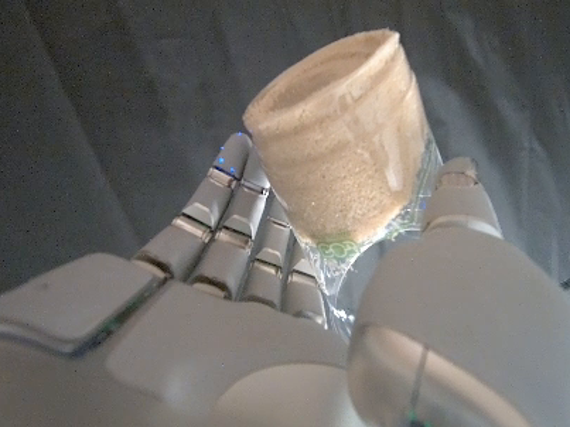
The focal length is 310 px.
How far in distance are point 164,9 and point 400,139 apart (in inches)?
16.41

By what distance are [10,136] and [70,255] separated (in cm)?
14.4

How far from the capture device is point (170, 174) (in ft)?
1.448

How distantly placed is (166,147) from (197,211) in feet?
1.156

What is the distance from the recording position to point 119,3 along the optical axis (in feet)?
1.282

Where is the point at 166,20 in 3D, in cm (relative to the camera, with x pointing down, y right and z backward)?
(-22.0, -14.6, -40.8)

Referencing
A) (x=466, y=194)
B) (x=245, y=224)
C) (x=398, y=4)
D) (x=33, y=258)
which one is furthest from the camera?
(x=398, y=4)

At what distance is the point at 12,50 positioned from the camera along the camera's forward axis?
36.9 centimetres

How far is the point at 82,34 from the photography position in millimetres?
385

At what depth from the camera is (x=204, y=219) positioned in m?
0.113

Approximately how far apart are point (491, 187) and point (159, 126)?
2.064 feet

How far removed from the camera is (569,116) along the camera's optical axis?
0.671 meters

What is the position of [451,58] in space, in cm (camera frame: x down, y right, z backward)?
(-25.0, 29.4, -55.2)

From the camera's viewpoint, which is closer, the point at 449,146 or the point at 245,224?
the point at 245,224

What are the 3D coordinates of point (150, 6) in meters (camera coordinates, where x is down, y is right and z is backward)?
(-0.231, -0.162, -0.400)

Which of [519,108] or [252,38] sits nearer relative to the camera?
[252,38]

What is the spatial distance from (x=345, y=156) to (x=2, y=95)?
17.62 inches

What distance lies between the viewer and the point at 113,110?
408 mm

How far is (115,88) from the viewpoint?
404 mm

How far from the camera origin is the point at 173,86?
42.3 cm

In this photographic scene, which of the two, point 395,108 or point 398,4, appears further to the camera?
point 398,4

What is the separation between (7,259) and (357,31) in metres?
0.555

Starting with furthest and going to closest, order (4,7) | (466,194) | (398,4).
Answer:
1. (398,4)
2. (4,7)
3. (466,194)
